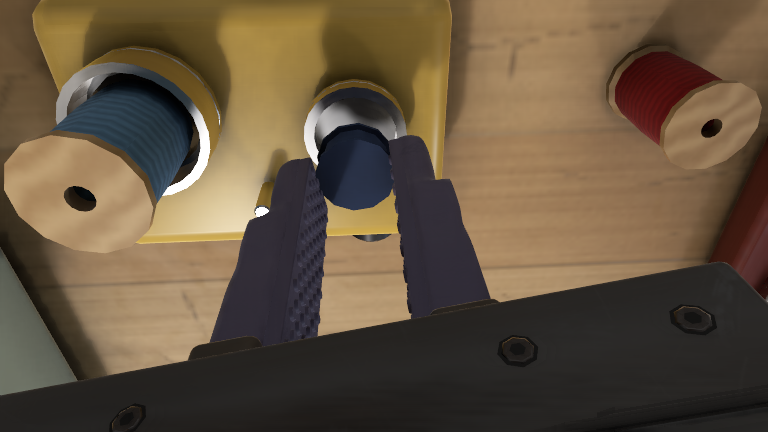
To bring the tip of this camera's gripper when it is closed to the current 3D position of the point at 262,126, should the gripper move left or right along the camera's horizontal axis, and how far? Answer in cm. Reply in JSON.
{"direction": "left", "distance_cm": 3.6}

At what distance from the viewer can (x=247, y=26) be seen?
0.157 m

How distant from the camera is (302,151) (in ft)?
0.601

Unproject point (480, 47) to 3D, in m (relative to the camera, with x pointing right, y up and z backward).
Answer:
(0.043, 0.074, -0.214)

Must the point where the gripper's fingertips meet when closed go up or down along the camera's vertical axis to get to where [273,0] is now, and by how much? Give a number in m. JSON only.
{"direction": "up", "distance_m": 0.057}

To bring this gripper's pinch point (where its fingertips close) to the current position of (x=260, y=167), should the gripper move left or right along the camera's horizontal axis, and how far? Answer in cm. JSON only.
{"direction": "left", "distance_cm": 3.9}

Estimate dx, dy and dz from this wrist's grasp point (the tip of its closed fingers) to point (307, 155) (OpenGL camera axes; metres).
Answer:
(-0.021, 0.010, -0.032)

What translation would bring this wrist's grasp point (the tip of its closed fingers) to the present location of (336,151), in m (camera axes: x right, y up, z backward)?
(-0.006, 0.006, 0.008)

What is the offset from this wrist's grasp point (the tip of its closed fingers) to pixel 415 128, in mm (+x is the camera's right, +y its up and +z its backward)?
(20, 20, -28)

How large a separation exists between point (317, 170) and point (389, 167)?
22 mm

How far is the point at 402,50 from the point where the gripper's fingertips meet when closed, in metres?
0.047

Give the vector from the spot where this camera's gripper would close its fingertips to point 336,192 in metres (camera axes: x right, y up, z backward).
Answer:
(-0.006, -0.005, 0.000)

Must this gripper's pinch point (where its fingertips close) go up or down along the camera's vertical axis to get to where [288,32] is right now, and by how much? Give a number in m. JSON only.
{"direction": "up", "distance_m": 0.047}

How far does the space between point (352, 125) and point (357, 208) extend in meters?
0.026

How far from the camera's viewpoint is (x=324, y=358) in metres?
0.064

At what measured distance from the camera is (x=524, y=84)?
22.5 centimetres

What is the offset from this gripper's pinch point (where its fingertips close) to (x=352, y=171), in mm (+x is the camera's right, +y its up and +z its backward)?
(-1, 1, 4)

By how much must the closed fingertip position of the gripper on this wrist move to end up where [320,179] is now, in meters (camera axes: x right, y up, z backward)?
(-0.011, -0.001, 0.003)

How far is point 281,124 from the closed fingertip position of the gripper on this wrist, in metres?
0.043

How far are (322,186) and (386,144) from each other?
25mm
